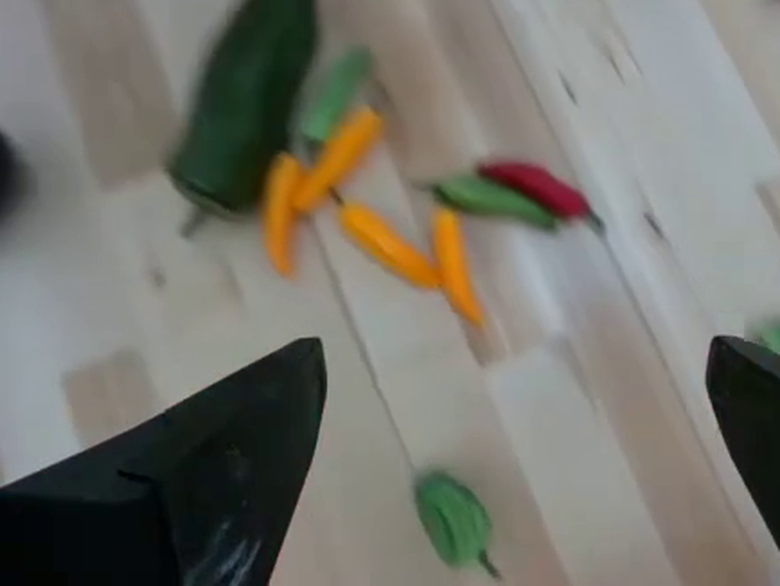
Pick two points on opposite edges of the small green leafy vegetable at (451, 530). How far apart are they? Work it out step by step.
Physical size ~ 2.5 cm
Endpoints: (431, 541), (485, 514)
Size in pixels = sqrt((485 - 431)**2 + (541 - 514)**2) = 60 px
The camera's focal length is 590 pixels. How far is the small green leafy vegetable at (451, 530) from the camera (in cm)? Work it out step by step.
Depth = focal length * physical size / size in pixels = 590 * 2.5 / 60 = 24.6 cm
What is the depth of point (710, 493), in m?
0.254
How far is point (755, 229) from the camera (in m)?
0.273
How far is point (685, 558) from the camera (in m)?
0.250
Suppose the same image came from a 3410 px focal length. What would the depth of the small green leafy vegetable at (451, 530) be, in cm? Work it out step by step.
Depth = focal length * physical size / size in pixels = 3410 * 2.5 / 60 = 142.1 cm
